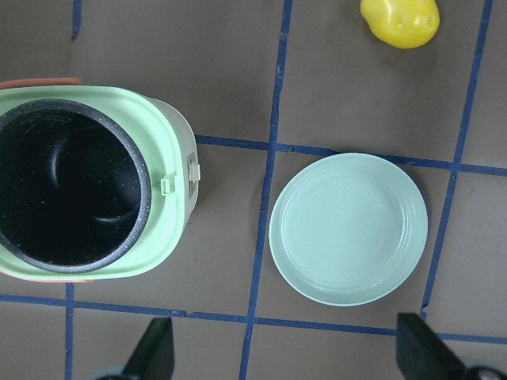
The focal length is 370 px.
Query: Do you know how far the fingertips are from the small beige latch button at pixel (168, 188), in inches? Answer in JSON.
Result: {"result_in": 6.3}
